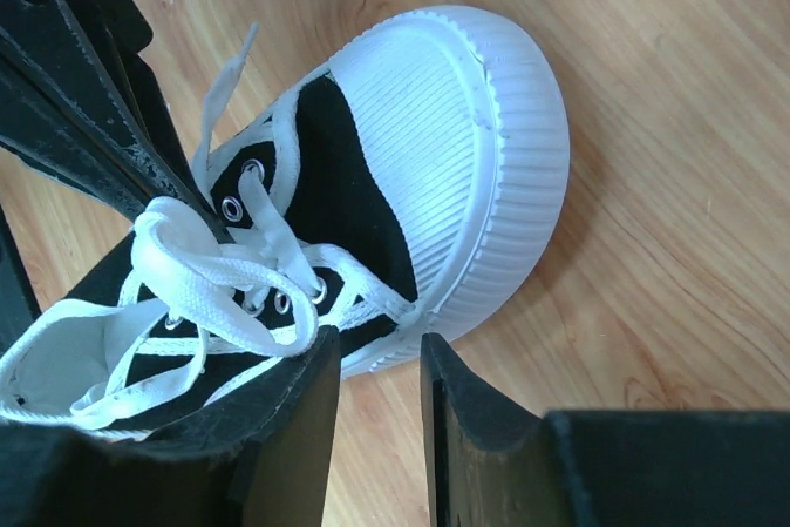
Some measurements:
fingertips to the shoe near (383,190) along approach axis:
2.9 centimeters
TCP lateral offset to the shoe near (383,190):
0.2 centimeters to the right
